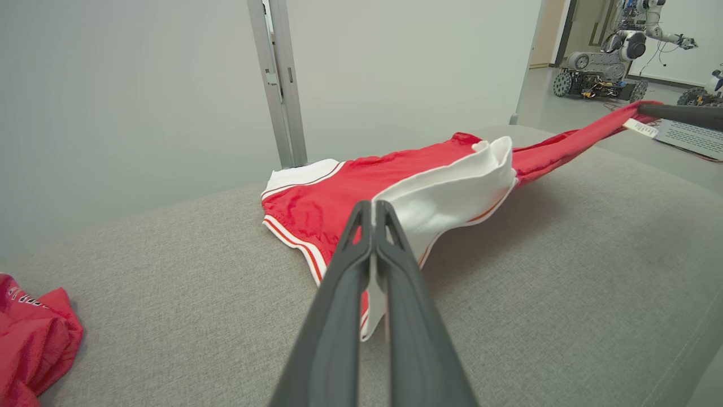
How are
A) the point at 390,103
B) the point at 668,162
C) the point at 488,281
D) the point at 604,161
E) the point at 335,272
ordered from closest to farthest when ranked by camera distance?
the point at 335,272 → the point at 488,281 → the point at 604,161 → the point at 390,103 → the point at 668,162

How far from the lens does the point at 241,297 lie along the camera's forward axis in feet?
0.866

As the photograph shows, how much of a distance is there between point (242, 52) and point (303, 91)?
167 mm

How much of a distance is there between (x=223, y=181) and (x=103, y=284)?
0.483 metres

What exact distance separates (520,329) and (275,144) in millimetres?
695

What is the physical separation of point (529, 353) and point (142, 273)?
38.9 cm

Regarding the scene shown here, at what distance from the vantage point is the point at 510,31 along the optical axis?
972mm

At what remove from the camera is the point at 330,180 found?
443 millimetres

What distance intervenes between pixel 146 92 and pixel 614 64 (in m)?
3.157

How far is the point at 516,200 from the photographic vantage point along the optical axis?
0.386 meters

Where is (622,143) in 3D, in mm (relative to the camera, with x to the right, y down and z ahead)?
(1456, -282, 1477)

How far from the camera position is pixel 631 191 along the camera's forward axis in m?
0.414

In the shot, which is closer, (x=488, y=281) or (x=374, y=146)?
(x=488, y=281)

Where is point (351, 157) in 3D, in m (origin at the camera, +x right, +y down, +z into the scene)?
(-0.030, -0.121, 0.895)

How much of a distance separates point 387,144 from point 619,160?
1.973 ft

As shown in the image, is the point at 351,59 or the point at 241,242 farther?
the point at 351,59

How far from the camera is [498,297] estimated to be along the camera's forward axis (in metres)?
0.262

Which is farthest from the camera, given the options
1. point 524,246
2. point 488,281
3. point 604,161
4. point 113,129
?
point 113,129

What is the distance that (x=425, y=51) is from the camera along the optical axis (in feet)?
2.783

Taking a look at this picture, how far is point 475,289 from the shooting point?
26.8cm

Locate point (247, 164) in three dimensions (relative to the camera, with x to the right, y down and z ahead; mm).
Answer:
(-309, -83, 750)

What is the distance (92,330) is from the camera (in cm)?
23.9

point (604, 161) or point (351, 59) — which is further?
point (351, 59)
